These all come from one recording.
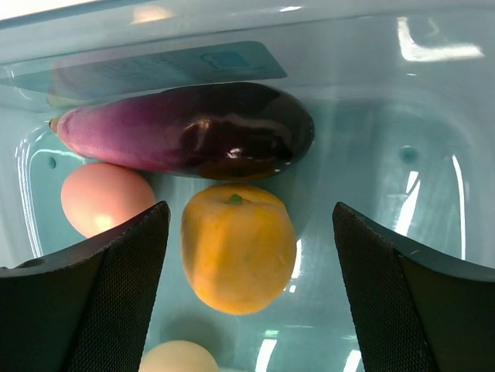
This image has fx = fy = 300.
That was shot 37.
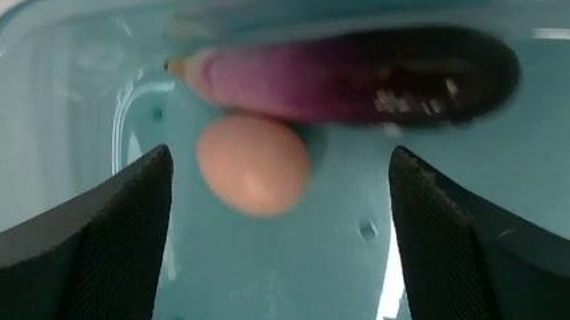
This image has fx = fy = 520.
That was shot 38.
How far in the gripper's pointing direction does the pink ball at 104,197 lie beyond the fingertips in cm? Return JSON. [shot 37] {"result_cm": 1.8}
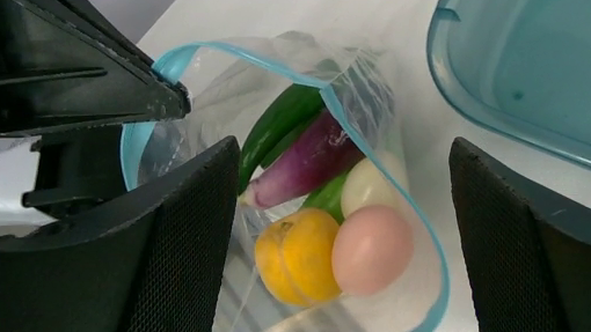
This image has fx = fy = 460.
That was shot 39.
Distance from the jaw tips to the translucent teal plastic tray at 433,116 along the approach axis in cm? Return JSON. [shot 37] {"result_cm": 3.7}
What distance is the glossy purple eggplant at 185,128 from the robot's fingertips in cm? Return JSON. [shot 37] {"result_cm": 5.4}
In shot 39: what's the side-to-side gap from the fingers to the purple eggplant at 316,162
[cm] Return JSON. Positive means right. {"right_cm": -1.9}
